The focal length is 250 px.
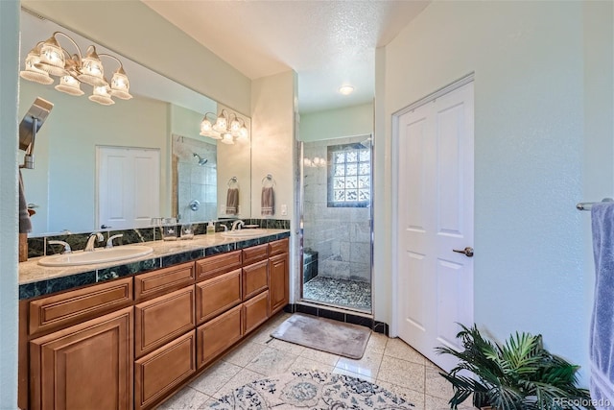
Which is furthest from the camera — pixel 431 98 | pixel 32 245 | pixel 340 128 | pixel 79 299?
pixel 340 128

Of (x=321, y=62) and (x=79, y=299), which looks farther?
(x=321, y=62)

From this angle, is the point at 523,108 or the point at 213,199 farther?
the point at 213,199

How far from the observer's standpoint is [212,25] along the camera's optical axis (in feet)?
6.99

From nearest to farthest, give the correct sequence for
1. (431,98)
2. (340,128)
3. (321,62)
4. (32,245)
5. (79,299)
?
1. (79,299)
2. (32,245)
3. (431,98)
4. (321,62)
5. (340,128)

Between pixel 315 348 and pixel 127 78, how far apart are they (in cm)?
252

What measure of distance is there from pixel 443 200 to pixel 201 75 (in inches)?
94.6

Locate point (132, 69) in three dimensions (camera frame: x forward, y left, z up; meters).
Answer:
(1.88, 1.29, 1.00)

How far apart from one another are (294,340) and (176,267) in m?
1.27

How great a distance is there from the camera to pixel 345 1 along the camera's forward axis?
1840mm

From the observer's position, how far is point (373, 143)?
97.4 inches

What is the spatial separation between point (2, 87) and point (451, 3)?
7.36 feet

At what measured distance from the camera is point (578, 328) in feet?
3.58

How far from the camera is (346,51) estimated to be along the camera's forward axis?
2467 mm

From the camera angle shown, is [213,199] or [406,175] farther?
[213,199]

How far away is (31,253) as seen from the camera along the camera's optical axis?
1407 mm

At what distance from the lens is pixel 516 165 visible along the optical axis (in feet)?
4.26

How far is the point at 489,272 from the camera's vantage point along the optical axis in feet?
4.71

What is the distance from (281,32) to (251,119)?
1076 mm

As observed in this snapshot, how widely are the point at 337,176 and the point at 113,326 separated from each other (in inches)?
124

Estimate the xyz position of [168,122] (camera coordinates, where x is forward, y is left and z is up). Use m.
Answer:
(2.21, 1.21, 0.72)

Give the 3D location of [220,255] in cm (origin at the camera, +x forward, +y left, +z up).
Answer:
(188, 64, -38)

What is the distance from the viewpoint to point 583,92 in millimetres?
1077
